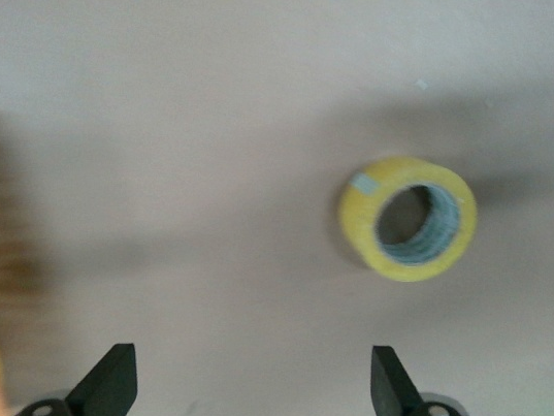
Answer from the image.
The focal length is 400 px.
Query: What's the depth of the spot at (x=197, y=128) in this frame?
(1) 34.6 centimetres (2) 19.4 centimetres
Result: 1
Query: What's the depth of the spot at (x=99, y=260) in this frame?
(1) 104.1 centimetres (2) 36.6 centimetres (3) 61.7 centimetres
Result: 2
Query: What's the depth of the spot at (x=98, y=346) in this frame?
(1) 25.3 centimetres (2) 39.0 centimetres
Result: 2
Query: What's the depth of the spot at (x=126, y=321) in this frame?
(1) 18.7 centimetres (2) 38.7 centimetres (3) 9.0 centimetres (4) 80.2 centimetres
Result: 2
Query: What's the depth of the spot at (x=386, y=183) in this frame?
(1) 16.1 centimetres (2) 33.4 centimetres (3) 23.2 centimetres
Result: 2
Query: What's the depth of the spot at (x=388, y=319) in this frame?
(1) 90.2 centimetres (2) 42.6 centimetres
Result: 2
